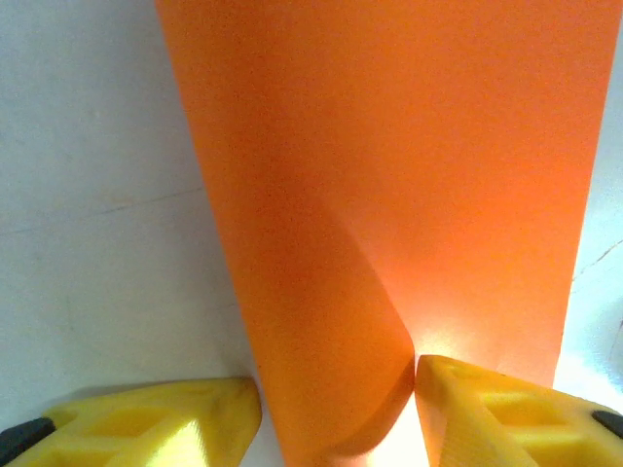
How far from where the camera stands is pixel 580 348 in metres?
0.12

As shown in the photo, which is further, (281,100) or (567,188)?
(567,188)

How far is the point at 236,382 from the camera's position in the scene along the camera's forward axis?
8.4cm

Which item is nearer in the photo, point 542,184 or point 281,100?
point 281,100

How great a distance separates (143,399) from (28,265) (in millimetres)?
32

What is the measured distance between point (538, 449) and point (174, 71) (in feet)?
0.26

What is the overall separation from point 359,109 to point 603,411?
0.07 meters

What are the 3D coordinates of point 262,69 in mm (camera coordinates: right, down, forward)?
(-8, -26, 61)

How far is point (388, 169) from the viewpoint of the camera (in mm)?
73

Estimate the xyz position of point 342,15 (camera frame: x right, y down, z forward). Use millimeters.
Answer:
(5, -35, 61)

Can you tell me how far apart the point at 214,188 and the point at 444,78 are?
0.153 feet

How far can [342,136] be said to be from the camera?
0.07 m

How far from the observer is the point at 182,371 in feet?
0.26

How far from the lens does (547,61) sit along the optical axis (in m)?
0.08

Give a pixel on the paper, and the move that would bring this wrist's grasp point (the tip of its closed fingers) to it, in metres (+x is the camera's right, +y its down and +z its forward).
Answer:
(389, 175), offset (0.013, -0.046, -0.020)

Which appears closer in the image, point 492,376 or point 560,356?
point 492,376

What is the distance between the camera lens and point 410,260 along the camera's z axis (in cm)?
8.2

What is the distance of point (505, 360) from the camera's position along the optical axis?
110 mm
